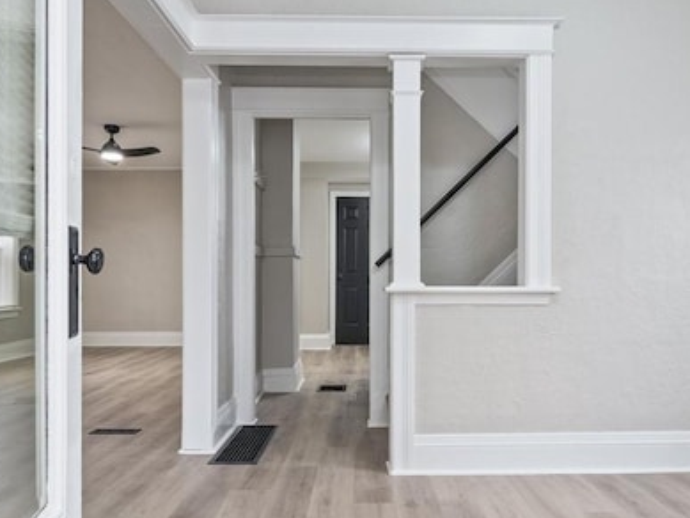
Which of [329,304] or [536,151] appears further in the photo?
[329,304]

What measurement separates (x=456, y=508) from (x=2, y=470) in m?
1.71

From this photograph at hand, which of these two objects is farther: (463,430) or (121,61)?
(121,61)

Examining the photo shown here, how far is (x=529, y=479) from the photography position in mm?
2553

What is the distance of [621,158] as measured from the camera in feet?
8.92

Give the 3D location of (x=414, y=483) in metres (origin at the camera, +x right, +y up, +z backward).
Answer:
(0.30, -0.97, -2.53)

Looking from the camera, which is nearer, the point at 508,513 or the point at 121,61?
the point at 508,513

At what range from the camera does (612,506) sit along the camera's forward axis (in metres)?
2.22

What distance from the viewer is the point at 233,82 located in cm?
359

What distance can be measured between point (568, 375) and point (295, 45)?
194cm

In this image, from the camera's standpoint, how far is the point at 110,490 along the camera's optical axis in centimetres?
248

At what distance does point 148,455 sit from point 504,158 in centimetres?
240

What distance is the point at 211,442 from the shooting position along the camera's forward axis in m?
3.03

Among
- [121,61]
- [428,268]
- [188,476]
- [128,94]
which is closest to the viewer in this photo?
[188,476]

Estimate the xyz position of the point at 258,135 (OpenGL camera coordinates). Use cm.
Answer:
(-63, 90, -450)

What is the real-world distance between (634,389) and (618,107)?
1291 mm

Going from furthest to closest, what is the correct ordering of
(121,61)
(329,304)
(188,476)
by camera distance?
1. (329,304)
2. (121,61)
3. (188,476)

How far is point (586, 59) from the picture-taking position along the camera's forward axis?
2.75m

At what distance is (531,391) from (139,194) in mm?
6420

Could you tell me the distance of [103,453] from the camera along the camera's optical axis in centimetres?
300

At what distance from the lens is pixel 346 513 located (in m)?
2.20

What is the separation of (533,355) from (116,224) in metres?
6.48

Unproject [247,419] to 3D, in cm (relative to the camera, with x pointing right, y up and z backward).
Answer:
(-58, -97, -360)
